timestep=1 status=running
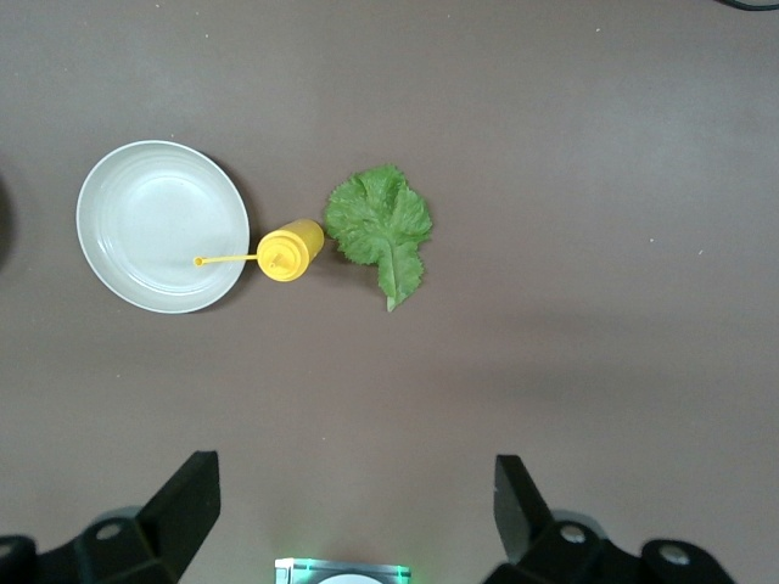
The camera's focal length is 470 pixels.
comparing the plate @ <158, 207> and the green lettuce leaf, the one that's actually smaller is the green lettuce leaf.
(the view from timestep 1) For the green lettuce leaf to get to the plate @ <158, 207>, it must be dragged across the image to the left.
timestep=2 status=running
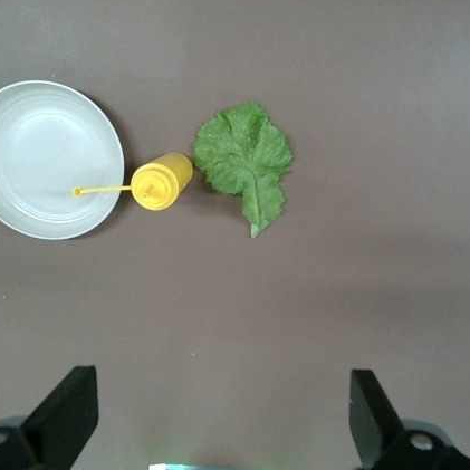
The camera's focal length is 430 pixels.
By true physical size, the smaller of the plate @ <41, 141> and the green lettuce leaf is the green lettuce leaf.
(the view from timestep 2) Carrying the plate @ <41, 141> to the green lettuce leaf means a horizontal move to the right in the frame.
